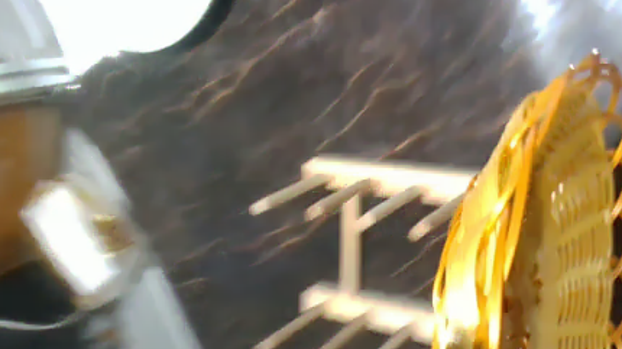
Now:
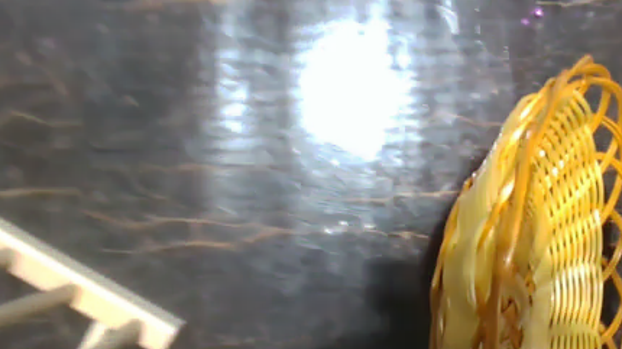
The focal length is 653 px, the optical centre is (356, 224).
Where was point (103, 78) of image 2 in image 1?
[310, 121]
